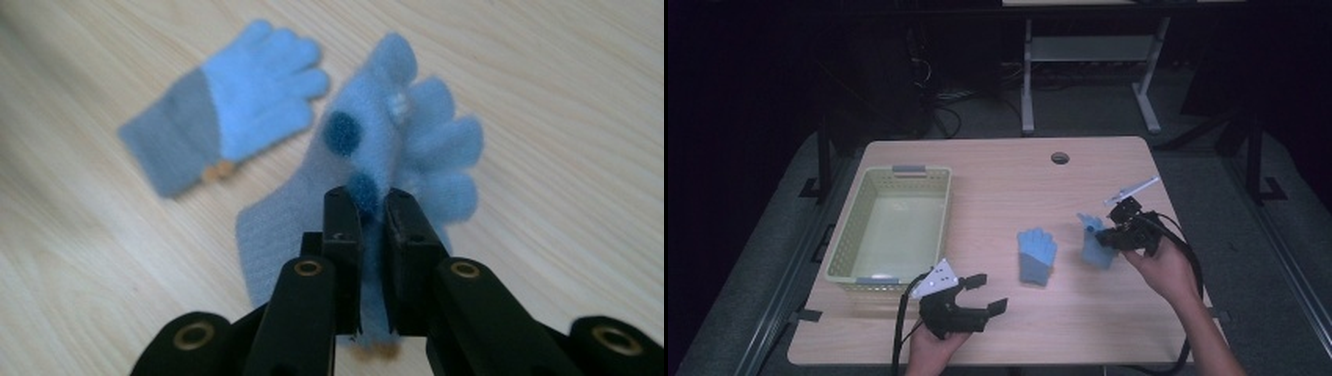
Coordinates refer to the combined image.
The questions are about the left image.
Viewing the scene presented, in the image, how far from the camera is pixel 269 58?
22.8 cm

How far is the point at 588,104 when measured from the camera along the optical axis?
8.74 inches

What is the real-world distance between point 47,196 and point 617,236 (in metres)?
0.35

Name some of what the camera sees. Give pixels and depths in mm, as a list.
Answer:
- light-blue knitted glove (407, 149): 107 mm

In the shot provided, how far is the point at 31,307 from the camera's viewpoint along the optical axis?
0.643ft

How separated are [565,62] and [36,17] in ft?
1.24

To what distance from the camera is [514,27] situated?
238 mm

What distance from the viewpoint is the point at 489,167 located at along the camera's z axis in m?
0.21

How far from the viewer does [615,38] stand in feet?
0.77

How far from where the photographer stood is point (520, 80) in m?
0.23

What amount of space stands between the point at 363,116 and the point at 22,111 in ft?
0.86

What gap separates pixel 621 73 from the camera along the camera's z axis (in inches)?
8.95

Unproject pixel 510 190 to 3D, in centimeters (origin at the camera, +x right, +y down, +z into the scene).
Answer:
(11.0, 0.2, 20.9)

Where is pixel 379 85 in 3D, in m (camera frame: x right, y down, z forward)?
(0.013, -0.027, 0.091)

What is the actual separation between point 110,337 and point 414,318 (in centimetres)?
19.6

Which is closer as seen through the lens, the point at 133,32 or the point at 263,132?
the point at 263,132

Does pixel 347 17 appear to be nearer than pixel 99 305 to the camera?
No

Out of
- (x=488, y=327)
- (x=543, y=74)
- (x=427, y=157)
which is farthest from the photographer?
(x=543, y=74)
